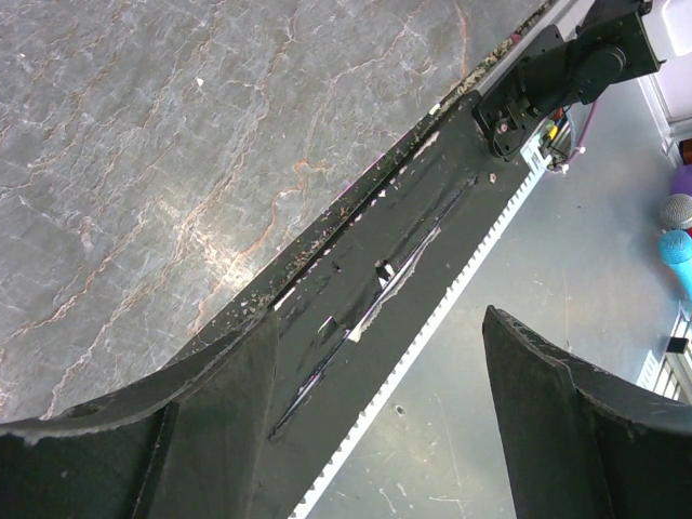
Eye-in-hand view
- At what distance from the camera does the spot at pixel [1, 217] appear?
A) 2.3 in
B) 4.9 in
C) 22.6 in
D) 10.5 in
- D
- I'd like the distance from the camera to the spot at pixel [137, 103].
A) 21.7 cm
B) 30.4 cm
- B
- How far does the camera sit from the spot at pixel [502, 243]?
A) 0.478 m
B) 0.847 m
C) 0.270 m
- A
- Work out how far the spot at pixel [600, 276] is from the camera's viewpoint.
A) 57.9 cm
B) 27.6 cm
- A
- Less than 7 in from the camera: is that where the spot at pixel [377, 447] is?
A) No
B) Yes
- A
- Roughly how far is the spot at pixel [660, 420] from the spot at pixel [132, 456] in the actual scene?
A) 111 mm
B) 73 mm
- B
